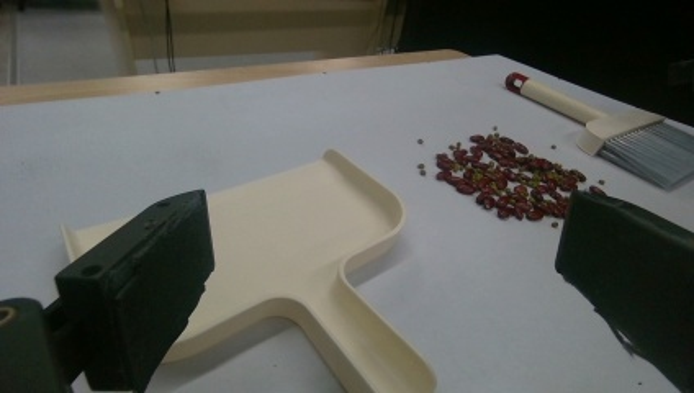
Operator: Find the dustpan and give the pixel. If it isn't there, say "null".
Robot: 285,238
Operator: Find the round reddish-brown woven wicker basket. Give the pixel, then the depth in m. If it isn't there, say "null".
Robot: null
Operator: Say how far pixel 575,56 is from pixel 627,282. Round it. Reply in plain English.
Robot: 1.08 m or so.
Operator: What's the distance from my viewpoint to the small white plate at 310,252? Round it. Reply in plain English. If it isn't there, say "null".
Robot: null
